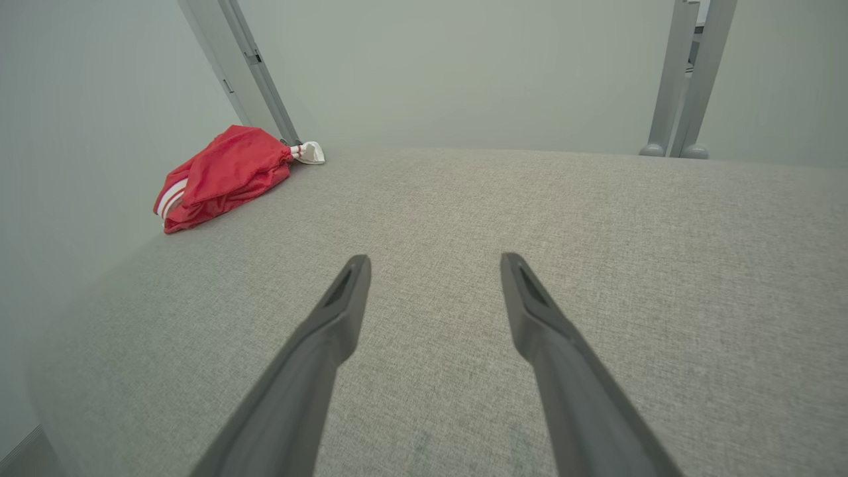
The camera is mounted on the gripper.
(1) I'm wondering whether the red garment is less wide than 20 centimeters. (Y/N)
Solution: Y.
(2) What is the longest measurement of the red garment? Report lengths in cm. A rough figure will do.
Solution: 19
